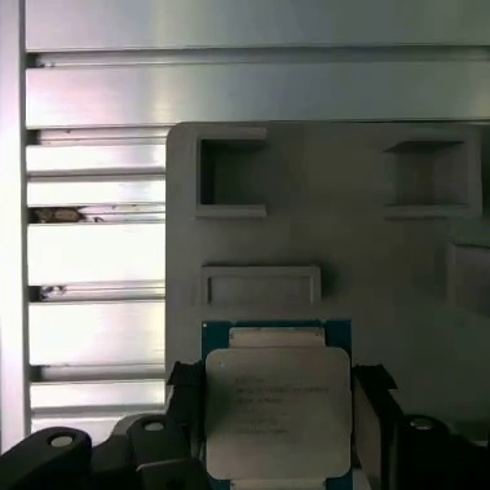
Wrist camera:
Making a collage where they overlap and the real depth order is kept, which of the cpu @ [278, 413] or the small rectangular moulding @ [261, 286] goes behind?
the small rectangular moulding
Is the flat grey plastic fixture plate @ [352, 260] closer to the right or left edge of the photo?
right
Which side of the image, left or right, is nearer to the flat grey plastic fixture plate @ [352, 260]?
right
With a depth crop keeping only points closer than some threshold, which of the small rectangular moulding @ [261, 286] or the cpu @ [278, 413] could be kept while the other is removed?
the cpu
